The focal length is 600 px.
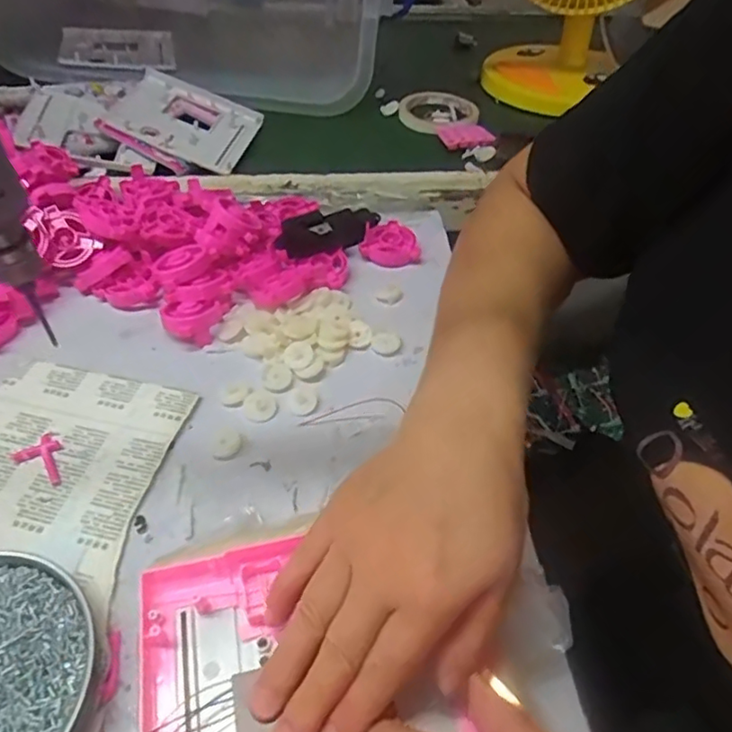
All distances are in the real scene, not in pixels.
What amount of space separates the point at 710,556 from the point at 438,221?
1.436 ft

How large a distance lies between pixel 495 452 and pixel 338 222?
0.348 metres

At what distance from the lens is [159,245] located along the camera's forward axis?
20.74 inches

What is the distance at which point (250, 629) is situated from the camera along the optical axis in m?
0.306

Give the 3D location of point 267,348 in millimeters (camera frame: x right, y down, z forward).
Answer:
(-76, -14, 468)

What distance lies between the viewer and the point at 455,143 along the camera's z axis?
2.337 ft

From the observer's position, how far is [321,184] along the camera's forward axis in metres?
0.621

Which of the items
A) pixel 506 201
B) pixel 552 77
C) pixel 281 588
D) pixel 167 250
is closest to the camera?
pixel 281 588

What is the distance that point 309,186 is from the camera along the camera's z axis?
24.36 inches

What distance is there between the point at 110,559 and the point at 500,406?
0.249 metres

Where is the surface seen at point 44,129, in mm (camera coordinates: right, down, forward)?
(-339, -249, 638)

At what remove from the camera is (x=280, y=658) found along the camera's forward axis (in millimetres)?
273

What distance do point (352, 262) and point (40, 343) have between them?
0.275 meters

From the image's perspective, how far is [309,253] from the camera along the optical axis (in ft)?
1.791

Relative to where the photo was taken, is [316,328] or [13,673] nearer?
[13,673]

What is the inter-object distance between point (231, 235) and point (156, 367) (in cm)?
13.2

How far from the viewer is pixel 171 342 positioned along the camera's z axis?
487 mm

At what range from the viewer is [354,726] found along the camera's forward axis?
0.856 ft

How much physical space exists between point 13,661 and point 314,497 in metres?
0.182

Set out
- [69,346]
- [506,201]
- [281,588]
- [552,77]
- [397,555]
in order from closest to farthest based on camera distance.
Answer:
[397,555] < [281,588] < [506,201] < [69,346] < [552,77]

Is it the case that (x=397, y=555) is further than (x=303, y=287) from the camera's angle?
No

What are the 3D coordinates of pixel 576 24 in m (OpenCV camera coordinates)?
(0.275, -0.445, 0.789)

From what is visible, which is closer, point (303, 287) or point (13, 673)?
point (13, 673)
